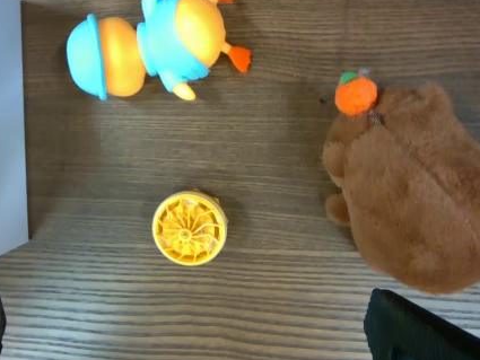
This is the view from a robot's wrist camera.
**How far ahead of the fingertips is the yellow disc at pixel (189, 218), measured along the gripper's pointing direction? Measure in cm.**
14.2 centimetres.

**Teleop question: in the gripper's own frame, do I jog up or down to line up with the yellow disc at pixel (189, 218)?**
Down.

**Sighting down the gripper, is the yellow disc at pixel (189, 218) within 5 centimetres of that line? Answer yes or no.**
No.

